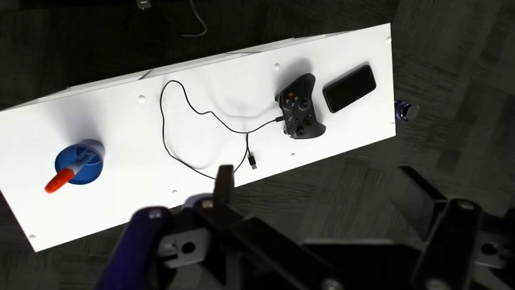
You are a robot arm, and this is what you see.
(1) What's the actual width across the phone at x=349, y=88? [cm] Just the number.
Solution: 6.9
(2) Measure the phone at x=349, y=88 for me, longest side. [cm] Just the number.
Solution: 14.2
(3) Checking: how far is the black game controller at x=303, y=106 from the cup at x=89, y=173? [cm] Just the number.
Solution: 45.4
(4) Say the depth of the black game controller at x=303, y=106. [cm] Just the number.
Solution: 66.4
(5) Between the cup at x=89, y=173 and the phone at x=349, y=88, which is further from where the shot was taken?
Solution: phone
